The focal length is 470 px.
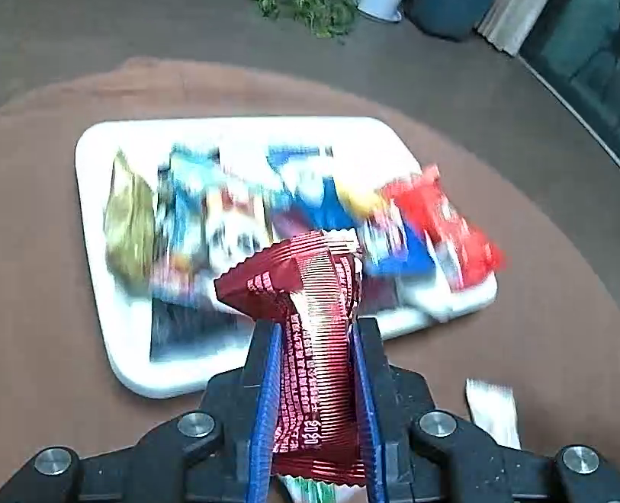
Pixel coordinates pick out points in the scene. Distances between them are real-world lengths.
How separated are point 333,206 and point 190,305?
0.376 ft

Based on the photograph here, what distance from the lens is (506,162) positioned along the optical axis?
161.5 centimetres

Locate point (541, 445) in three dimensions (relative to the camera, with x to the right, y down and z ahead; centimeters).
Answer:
(18.3, 15.8, 32.0)

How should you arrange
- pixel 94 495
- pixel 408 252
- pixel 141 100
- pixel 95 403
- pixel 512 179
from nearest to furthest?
1. pixel 94 495
2. pixel 95 403
3. pixel 408 252
4. pixel 141 100
5. pixel 512 179

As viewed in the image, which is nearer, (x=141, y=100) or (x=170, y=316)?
(x=170, y=316)

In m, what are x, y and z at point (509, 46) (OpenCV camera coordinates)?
(1.171, -1.182, 2.390)

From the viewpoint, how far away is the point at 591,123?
7.504 feet

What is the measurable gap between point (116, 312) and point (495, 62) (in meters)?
2.559

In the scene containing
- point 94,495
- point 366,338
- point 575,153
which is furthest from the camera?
point 575,153

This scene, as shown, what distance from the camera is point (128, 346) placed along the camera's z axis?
0.822ft

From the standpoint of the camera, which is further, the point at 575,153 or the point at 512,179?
the point at 575,153

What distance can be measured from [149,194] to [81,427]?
152mm

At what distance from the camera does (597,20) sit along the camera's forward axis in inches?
86.02

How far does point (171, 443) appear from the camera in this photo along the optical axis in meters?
0.074

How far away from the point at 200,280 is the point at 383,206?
13.5 cm

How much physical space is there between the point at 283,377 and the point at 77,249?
24.9 cm

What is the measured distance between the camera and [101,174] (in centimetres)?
31.5

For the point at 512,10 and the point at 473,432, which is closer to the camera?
the point at 473,432

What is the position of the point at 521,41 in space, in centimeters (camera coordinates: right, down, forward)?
(125.1, -122.0, 237.1)

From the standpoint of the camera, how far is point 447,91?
5.916 feet

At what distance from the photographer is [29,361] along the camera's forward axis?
0.246 m

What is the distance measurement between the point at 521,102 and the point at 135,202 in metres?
2.223

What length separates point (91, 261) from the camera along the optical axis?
10.54 inches
